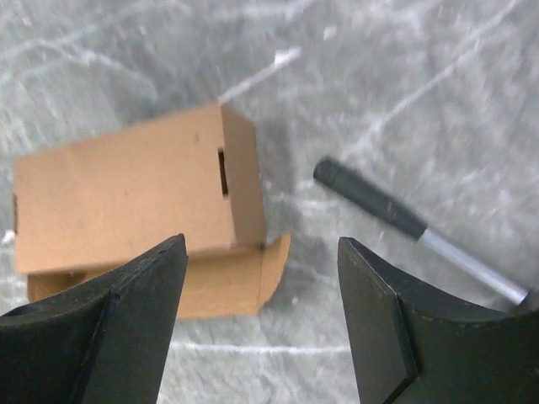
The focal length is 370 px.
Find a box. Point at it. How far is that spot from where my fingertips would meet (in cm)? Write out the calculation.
Where the fingertips would meet: at (262, 246), depth ≈ 14.9 cm
Box: at (154, 181), depth ≈ 24.0 cm
Ahead = object depth - fingertip depth = 24.0 - 14.9 = 9.1 cm
Right of the fingertips ≈ -7.4 cm
Down from the fingertips ≈ -3.1 cm
Straight-line distance = √(ahead² + right² + down²) = √(9.1² + (-7.4)² + (-3.1)²) = 12.1 cm
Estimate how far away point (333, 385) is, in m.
0.244
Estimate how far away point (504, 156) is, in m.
0.225
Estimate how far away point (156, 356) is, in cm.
11.3
